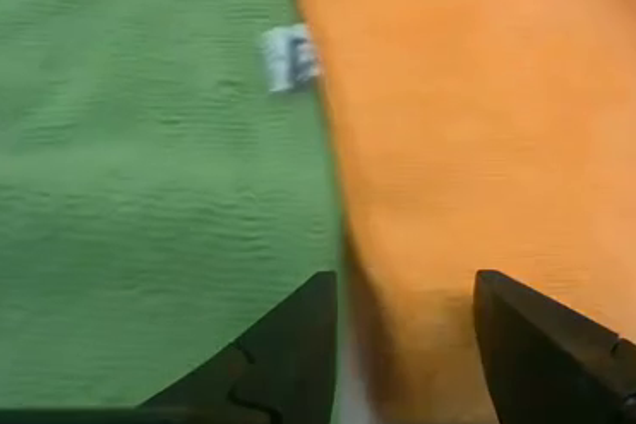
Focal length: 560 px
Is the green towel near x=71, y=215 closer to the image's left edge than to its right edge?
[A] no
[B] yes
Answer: [B] yes
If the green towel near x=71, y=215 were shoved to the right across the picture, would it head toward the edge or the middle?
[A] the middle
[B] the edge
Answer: [A] the middle
